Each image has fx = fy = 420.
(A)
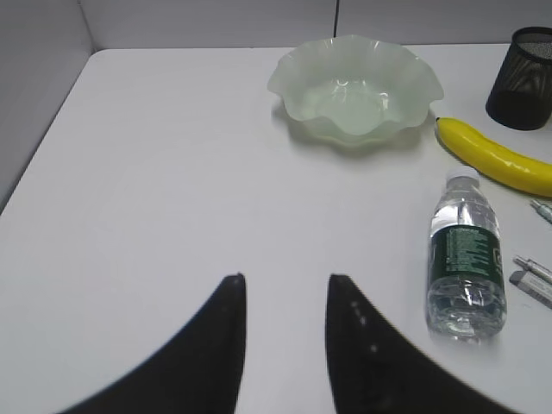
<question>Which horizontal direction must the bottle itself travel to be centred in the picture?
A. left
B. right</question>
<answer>A. left</answer>
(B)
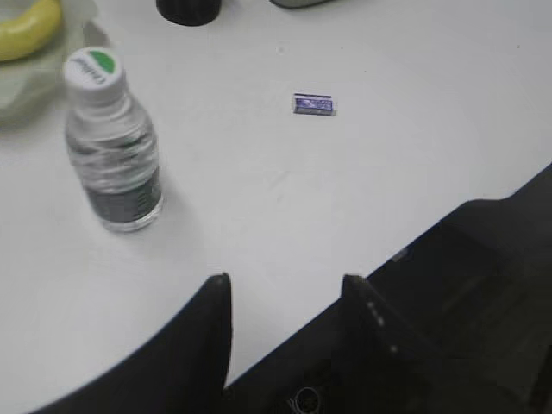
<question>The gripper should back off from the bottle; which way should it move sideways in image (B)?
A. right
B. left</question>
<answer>A. right</answer>
